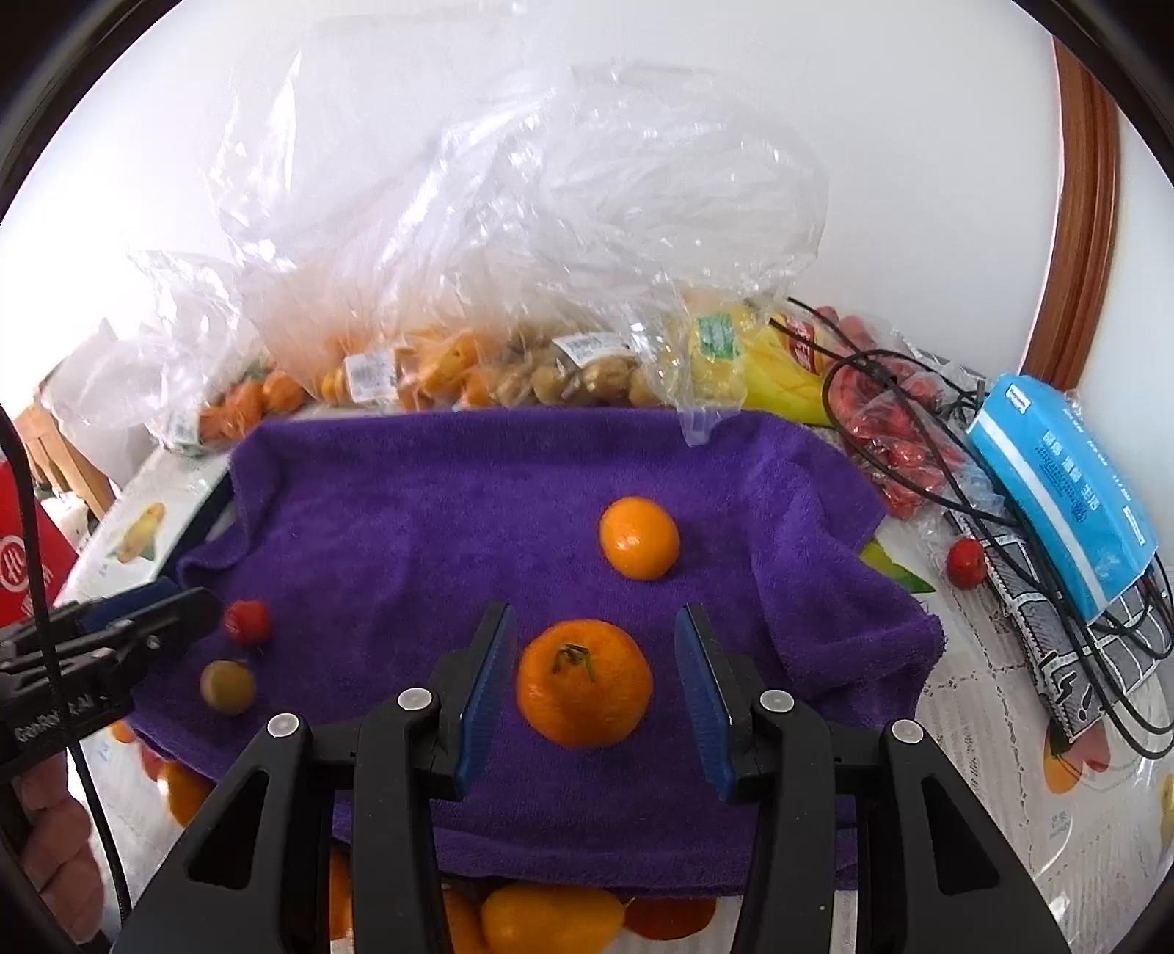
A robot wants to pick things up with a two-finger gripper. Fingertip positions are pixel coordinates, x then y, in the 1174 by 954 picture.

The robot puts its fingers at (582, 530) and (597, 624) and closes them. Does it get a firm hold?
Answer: No

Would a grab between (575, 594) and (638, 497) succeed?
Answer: No

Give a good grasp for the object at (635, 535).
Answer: [[591, 509], [687, 603]]

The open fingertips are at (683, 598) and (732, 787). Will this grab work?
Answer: No

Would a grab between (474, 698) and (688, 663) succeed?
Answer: Yes

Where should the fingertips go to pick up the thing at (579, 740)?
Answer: [[492, 708], [677, 686]]

